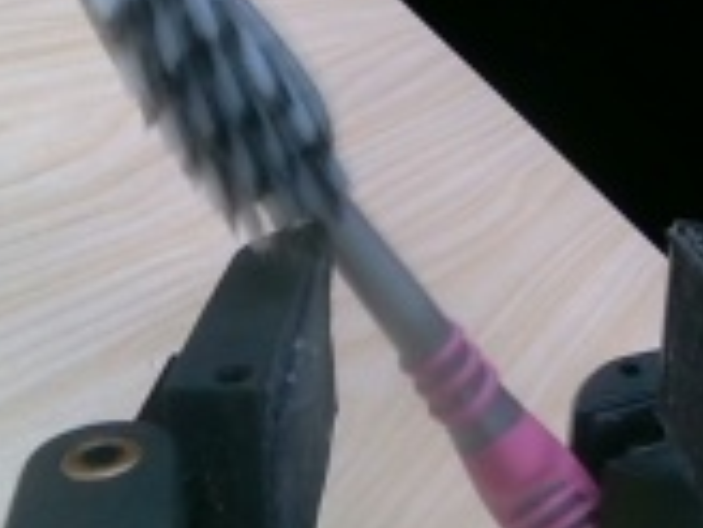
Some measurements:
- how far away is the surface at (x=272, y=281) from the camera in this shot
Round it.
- about 9cm
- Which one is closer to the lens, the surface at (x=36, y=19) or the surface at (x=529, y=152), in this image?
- the surface at (x=36, y=19)
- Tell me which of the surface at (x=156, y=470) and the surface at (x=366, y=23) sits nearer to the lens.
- the surface at (x=156, y=470)
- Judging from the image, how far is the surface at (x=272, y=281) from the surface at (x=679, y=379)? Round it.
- about 5cm
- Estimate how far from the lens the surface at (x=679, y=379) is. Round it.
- about 11cm
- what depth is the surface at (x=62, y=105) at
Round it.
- about 33cm
